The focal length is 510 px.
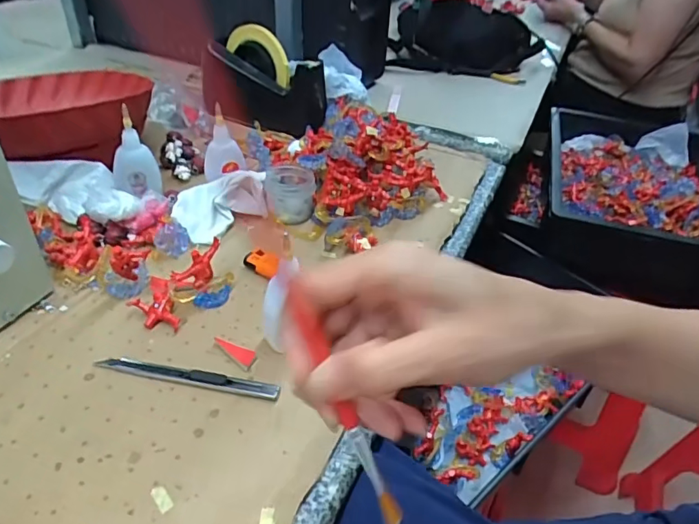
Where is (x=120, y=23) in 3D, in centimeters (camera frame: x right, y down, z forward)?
(-45.6, -47.5, 100.9)

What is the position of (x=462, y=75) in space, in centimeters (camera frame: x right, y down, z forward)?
(22.1, -36.3, 99.2)

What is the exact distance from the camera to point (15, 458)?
32.2 cm

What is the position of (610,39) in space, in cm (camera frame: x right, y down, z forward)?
(66.4, -56.6, 129.3)

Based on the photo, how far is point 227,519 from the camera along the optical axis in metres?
0.301

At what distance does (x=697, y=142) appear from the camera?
3.459 feet

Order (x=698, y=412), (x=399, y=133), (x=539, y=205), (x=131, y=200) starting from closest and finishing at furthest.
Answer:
1. (x=698, y=412)
2. (x=131, y=200)
3. (x=399, y=133)
4. (x=539, y=205)

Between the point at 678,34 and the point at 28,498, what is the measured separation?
1495 mm

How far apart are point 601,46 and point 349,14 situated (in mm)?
815

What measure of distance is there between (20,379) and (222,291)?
16.2 centimetres

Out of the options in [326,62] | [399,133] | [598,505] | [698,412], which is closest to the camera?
[698,412]

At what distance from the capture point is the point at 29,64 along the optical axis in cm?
114.8

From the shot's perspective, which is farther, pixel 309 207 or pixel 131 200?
pixel 309 207

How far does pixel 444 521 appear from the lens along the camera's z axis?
356 millimetres

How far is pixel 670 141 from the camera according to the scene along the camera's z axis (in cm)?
104.9

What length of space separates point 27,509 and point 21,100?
23.07 inches

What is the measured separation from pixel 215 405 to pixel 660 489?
1.141 metres

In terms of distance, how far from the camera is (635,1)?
129.3 cm

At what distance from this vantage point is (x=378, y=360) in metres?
0.186

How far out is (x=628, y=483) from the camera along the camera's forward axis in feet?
3.674

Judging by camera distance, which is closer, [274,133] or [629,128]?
[274,133]

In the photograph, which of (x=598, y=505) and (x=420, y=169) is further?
(x=598, y=505)

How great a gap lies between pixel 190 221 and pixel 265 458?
0.924 feet
